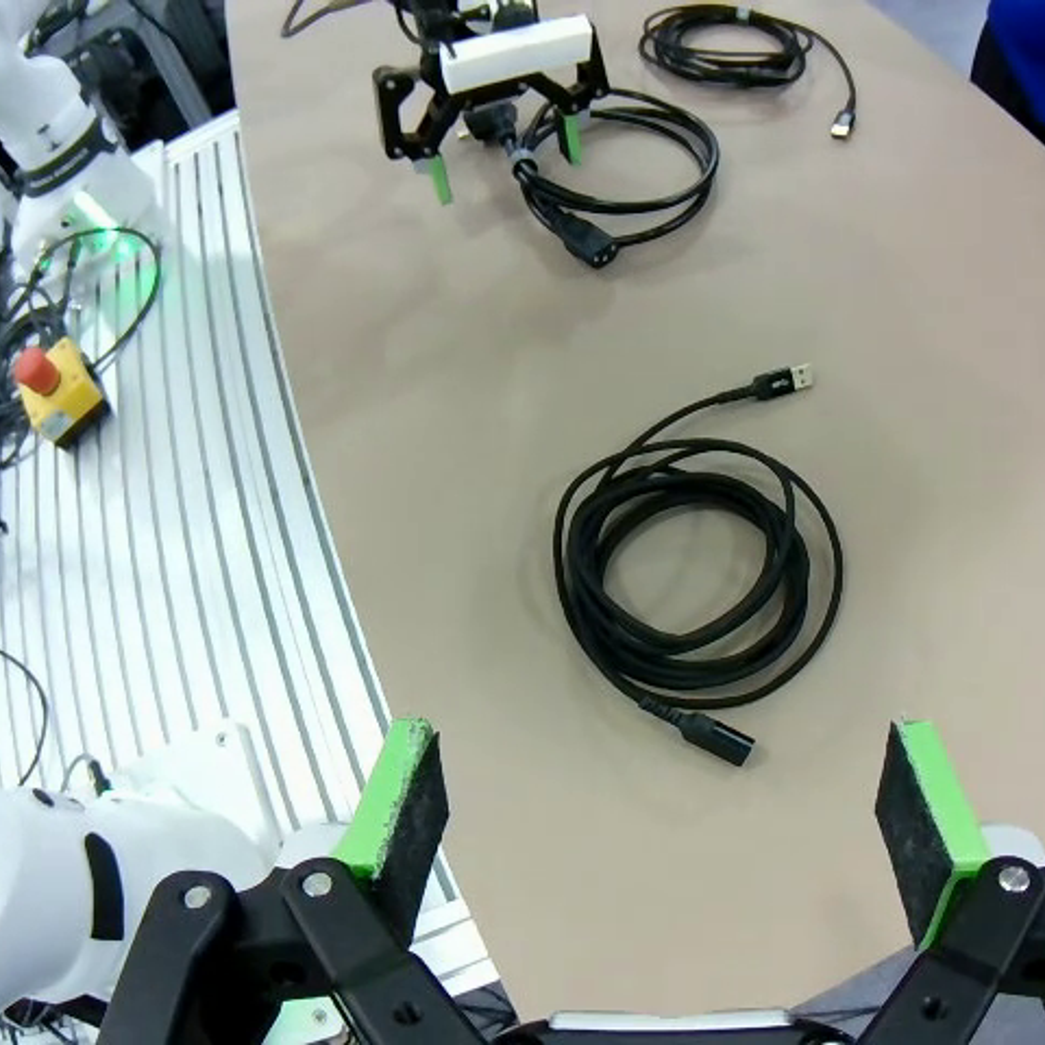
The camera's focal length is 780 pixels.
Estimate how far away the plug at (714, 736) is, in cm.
35.9
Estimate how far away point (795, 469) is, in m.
0.417
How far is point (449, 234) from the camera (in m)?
0.505
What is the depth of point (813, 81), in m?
0.559
